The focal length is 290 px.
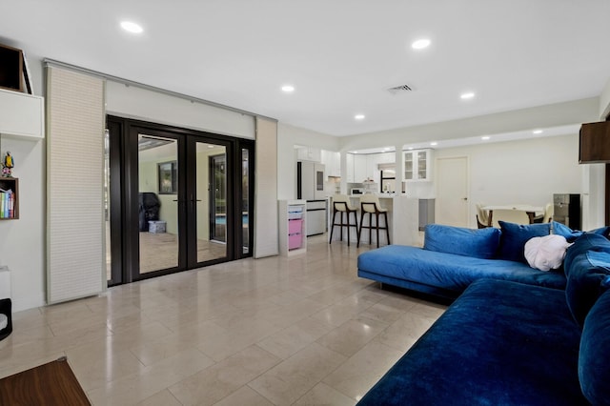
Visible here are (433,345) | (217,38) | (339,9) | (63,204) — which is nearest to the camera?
(433,345)

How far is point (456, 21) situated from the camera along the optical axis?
233cm

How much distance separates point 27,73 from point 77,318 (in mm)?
2343

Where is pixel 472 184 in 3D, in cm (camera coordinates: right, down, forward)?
(448, -50, 787)

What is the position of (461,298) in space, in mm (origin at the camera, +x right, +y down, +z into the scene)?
(1093, 668, 2049)

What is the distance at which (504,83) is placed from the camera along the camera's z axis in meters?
3.62

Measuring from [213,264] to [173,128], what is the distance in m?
2.18

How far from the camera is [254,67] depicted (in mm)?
3182

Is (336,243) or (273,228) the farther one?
(336,243)

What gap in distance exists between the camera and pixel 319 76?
345 cm

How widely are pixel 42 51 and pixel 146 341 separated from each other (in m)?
2.90

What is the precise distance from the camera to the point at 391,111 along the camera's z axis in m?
4.90

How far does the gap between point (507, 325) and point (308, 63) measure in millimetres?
2814

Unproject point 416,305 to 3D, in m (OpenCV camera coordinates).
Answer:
(1.16, 1.07, 3.06)

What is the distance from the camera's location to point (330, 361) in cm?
205

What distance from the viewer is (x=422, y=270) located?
309 cm

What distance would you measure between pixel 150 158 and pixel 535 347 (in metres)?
4.36

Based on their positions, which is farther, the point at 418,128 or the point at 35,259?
the point at 418,128

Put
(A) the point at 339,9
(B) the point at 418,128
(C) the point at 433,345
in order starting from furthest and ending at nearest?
(B) the point at 418,128
(A) the point at 339,9
(C) the point at 433,345

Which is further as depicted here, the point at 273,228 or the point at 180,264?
the point at 273,228

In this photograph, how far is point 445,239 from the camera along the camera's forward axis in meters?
3.51

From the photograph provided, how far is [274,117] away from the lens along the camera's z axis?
5289 millimetres

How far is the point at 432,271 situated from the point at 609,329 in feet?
7.15
